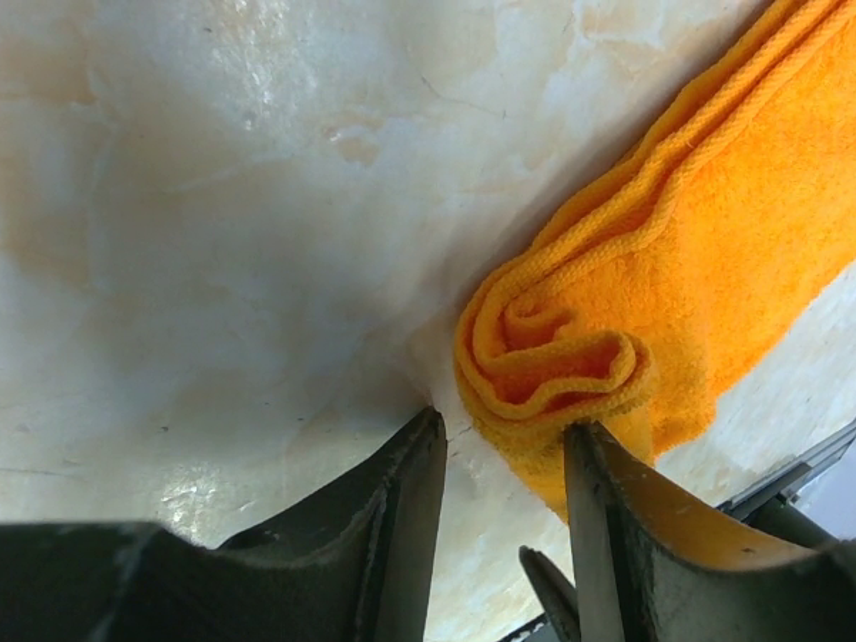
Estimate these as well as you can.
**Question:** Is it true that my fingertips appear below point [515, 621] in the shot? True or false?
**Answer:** False.

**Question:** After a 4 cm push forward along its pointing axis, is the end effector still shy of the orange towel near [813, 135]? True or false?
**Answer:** True.

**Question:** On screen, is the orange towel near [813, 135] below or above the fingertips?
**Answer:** Above.

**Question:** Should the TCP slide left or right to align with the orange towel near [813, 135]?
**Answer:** right

